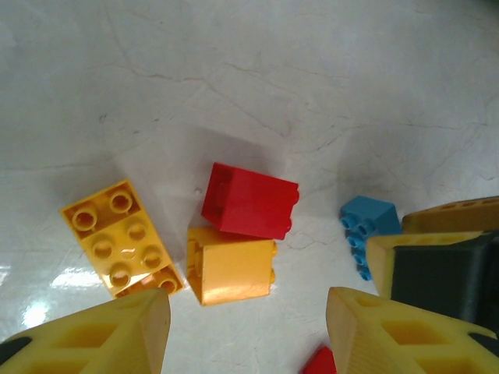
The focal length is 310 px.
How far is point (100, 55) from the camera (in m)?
0.143
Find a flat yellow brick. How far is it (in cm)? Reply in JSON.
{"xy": [119, 238], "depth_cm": 13.9}
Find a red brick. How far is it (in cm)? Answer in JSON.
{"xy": [249, 200], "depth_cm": 15.1}
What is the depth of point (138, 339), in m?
0.068
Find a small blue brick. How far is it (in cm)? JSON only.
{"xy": [368, 226], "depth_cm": 19.5}
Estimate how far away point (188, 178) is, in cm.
16.9
